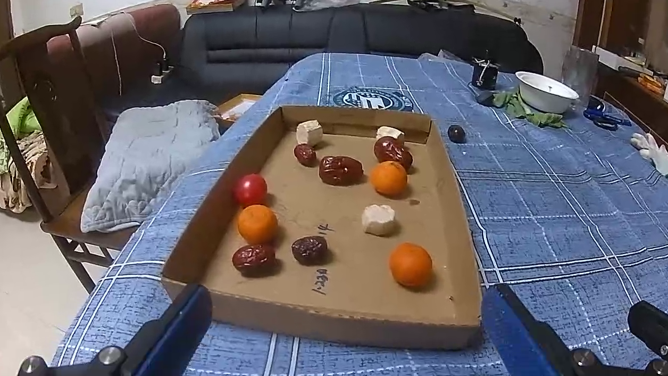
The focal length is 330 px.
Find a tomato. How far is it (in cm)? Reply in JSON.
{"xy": [251, 190], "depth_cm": 28.3}
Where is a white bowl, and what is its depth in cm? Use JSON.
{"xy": [541, 91], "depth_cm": 53.5}
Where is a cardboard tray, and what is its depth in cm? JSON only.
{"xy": [343, 301], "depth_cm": 21.6}
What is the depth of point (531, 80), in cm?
62.0
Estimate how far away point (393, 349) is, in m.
0.18
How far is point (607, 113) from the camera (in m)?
0.61
